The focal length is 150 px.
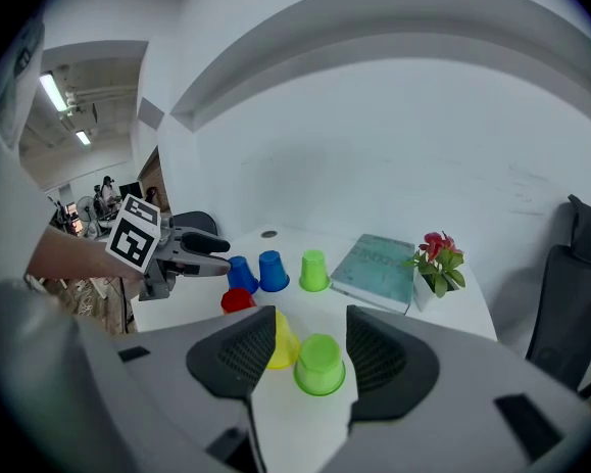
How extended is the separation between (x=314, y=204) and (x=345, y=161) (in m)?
0.188

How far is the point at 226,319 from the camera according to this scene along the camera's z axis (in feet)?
0.262

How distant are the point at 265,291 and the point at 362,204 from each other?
37.7cm

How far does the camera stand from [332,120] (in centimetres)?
39.6

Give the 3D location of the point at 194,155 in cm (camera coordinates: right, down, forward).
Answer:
(-73.4, -56.7, 94.4)

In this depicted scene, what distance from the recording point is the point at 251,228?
85.2 cm

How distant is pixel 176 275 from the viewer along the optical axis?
0.227 meters

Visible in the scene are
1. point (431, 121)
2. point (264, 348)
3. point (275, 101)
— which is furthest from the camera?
point (275, 101)

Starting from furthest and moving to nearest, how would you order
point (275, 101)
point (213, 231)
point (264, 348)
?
point (213, 231) → point (275, 101) → point (264, 348)

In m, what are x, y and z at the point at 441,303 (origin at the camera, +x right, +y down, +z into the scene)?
(0.307, 0.148, 0.234)

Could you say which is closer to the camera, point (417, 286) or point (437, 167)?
point (417, 286)

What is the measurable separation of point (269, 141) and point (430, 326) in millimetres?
678

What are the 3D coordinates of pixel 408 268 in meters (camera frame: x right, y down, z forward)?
(0.266, 0.077, 0.309)

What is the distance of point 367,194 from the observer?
433mm

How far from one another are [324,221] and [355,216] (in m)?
0.122

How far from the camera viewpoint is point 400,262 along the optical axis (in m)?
0.333

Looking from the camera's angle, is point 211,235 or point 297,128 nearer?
point 211,235

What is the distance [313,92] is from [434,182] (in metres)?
0.455

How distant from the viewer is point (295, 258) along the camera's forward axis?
0.461 m

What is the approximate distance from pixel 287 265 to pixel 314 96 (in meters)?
0.535

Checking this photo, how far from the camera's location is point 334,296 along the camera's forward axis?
31.6 centimetres

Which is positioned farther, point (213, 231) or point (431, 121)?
point (213, 231)

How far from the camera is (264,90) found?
0.469 meters
